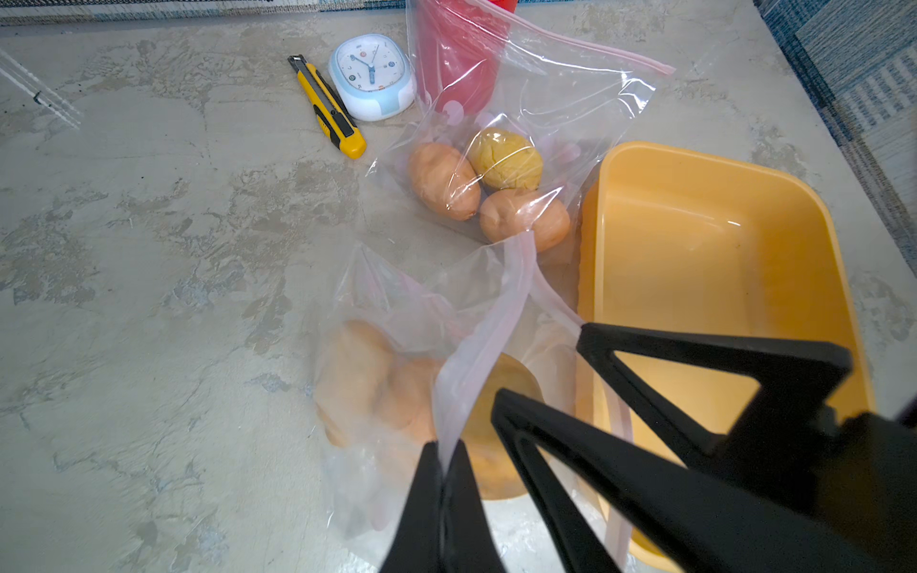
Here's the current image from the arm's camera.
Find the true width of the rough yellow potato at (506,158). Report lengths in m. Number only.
0.081
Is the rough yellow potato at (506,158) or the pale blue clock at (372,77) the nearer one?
rough yellow potato
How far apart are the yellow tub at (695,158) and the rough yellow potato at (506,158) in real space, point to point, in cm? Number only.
20.1
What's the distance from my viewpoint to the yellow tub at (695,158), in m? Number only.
0.336
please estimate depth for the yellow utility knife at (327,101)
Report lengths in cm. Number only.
39.2
